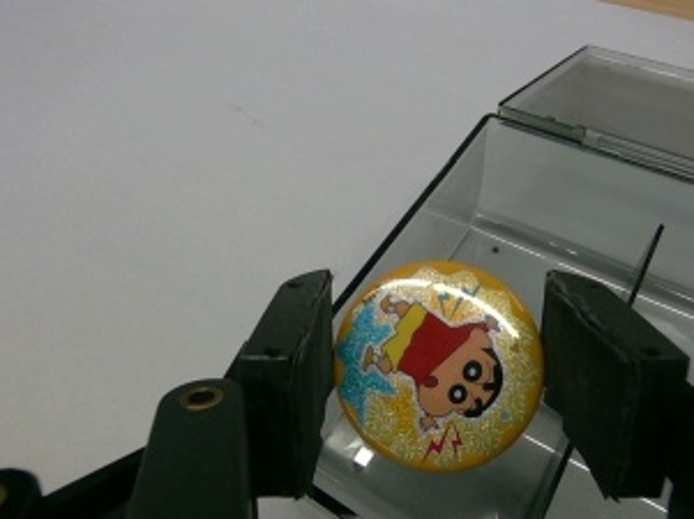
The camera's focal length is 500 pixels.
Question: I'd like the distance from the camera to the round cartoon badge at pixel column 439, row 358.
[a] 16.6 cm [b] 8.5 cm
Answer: b

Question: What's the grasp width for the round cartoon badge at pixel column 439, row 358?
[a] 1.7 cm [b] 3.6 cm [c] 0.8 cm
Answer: b

